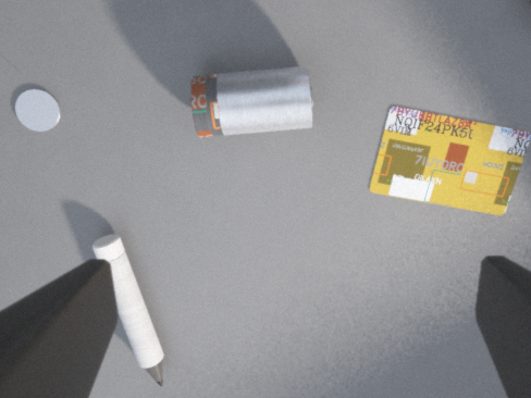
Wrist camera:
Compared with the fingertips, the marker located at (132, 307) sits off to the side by 3.9 inches left.
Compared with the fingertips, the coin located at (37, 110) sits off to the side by 5.7 inches left.
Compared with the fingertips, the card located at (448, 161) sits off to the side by 3.6 inches right.
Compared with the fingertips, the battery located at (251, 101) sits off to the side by 0.8 inches left.
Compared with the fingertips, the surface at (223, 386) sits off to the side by 1.9 inches left.
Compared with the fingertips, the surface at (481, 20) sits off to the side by 4.1 inches right.
